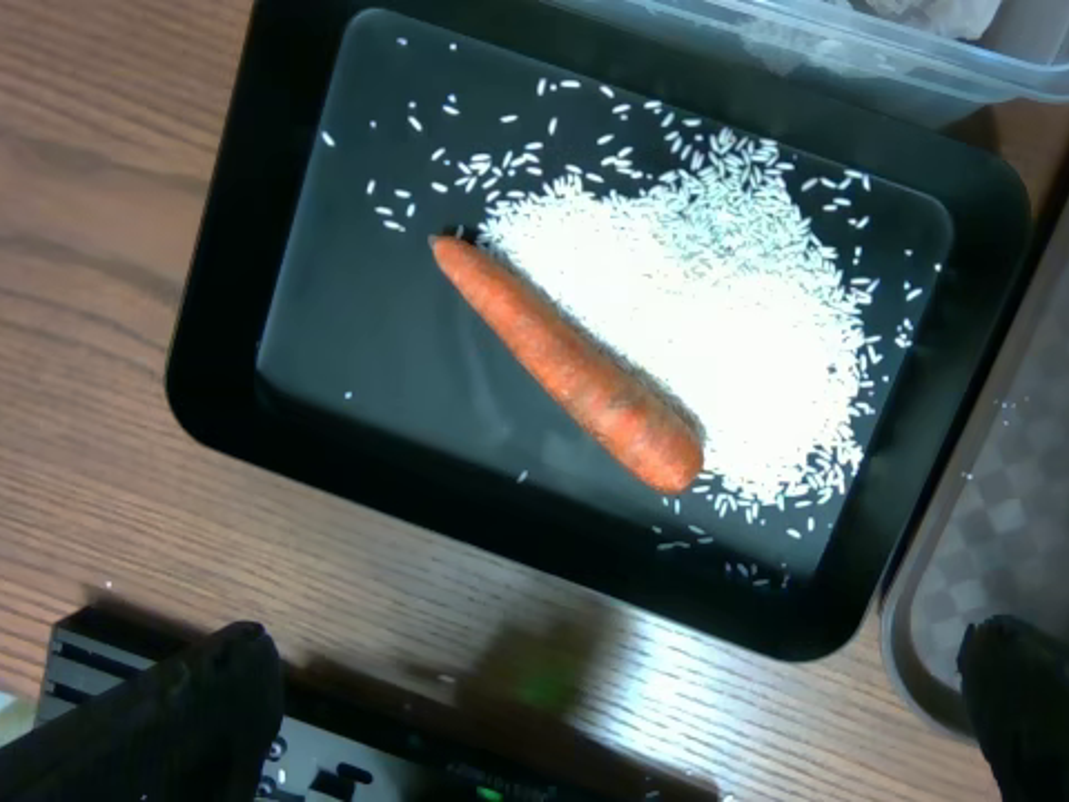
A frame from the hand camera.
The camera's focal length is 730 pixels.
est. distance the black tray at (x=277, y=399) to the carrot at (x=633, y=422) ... 15.5 centimeters
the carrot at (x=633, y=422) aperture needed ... 2.5 centimeters
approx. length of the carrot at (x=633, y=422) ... 13.6 centimeters
